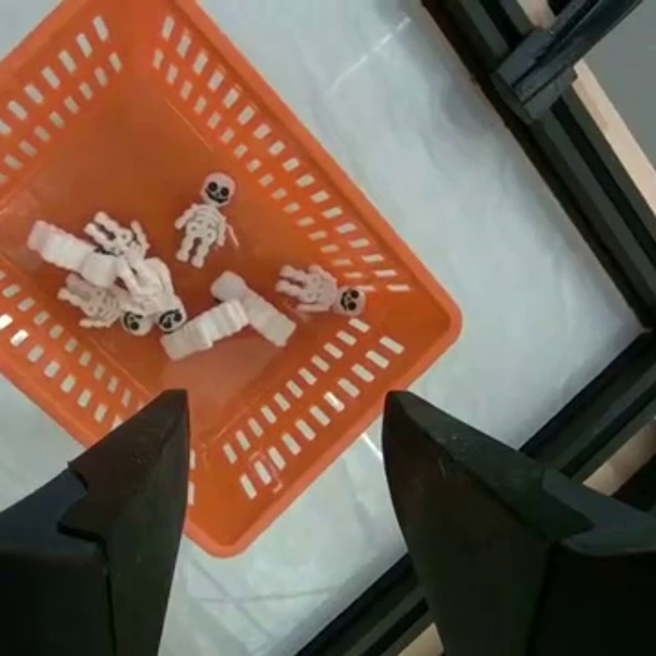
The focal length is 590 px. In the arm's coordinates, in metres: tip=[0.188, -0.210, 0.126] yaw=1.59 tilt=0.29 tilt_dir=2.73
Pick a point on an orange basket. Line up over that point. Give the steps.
Orange basket: pixel (124, 106)
Where the gripper would land: (233, 341)
Error right in the image ~ -0.040 m
Error up in the image ~ 0.087 m
Image right, in the arm's axes = (cos(yaw), sin(yaw)) = (cos(1.59), sin(1.59)) = (-0.019, 1.000)
Image up, in the arm's axes = (-sin(yaw), cos(yaw)) = (-1.000, -0.019)
Move = error right * image right + error up * image up = -0.040 * (-0.019, 1.000) + 0.087 * (-1.000, -0.019) = (-0.086, -0.042) m
New position = tip + move = (0.188, -0.210) + (-0.086, -0.042) = (0.102, -0.252) m
Length of the move = sqrt((-0.086)**2 + (-0.042)**2) = 0.096 m
Lined up already (within 0.02 m)? 0.096 >= 0.02, so no
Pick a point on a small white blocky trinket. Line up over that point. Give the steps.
Small white blocky trinket: pixel (205, 226)
Where the gripper would land: (233, 341)
Error right in the image ~ -0.011 m
Error up in the image ~ 0.043 m
Image right, in the arm's axes = (cos(yaw), sin(yaw)) = (cos(1.59), sin(1.59)) = (-0.019, 1.000)
Image up, in the arm's axes = (-sin(yaw), cos(yaw)) = (-1.000, -0.019)
Move = error right * image right + error up * image up = -0.011 * (-0.019, 1.000) + 0.043 * (-1.000, -0.019) = (-0.043, -0.012) m
New position = tip + move = (0.188, -0.210) + (-0.043, -0.012) = (0.145, -0.222) m
Length of the move = sqrt((-0.043)**2 + (-0.012)**2) = 0.045 m
Lined up already (within 0.02 m)? 0.045 >= 0.02, so no
